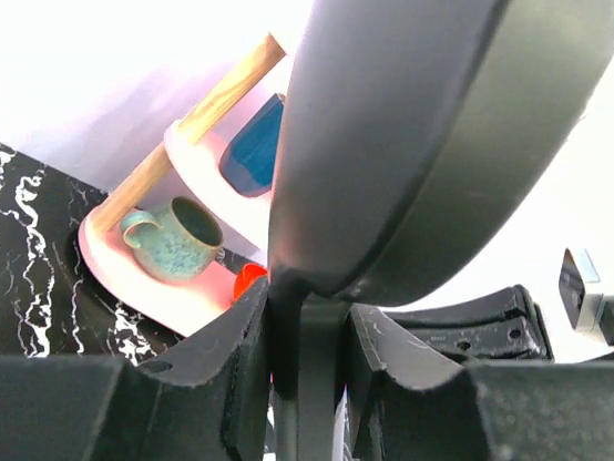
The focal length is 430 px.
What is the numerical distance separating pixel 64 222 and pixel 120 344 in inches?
7.01

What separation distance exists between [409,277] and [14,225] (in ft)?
1.741

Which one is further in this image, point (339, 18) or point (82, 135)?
point (82, 135)

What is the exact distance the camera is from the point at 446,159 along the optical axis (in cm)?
6.2

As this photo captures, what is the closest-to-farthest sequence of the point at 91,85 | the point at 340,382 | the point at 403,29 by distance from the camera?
the point at 403,29 → the point at 340,382 → the point at 91,85

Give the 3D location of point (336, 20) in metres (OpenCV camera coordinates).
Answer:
(0.006, -0.042, 0.087)

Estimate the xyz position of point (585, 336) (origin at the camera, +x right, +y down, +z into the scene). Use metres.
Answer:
(0.173, 0.066, 0.263)

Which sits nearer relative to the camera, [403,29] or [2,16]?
[403,29]

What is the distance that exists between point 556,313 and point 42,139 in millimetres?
932

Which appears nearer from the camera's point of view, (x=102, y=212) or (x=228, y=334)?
(x=228, y=334)

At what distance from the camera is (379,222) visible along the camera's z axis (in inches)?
2.85

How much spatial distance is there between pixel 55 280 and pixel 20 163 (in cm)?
18.3

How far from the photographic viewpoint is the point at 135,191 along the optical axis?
0.519 meters

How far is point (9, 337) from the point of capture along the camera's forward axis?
0.394 m

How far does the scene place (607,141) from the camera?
2.503 ft

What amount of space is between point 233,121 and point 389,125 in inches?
23.76

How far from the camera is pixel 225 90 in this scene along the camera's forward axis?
469mm

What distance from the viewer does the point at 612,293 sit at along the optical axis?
242 mm

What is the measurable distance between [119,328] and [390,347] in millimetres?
485

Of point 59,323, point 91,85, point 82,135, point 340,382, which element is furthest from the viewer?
point 82,135

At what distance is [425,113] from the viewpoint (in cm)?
6.2

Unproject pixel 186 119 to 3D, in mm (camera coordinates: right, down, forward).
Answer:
(-135, -125, 487)

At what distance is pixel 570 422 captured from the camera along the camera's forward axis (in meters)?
0.032
